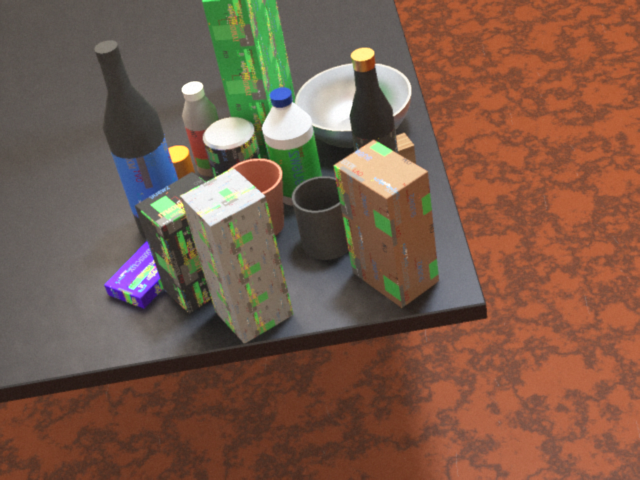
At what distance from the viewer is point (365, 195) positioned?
1.258 metres

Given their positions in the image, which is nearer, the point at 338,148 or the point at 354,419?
the point at 338,148

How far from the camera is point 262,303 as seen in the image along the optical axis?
1318 mm

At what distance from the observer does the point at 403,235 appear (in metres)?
1.274

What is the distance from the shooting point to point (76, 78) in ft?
6.167

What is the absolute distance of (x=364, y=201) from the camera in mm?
1269

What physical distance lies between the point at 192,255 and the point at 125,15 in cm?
84.2

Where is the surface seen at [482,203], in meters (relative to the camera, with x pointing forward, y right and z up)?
(2.504, 0.386, 0.087)

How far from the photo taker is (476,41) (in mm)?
3027

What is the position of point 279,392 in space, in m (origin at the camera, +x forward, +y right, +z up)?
(2.165, -0.083, -0.313)

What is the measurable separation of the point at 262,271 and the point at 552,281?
1.147 meters

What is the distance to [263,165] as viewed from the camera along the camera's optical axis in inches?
58.01

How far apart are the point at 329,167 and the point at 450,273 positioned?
29.9 centimetres

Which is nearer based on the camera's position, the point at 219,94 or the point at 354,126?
the point at 354,126

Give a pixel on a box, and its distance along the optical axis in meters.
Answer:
(136, 279), 1.428 meters

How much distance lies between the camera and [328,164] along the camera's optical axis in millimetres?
1586

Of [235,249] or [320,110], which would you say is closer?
[235,249]

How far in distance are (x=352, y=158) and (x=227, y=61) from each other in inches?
11.23
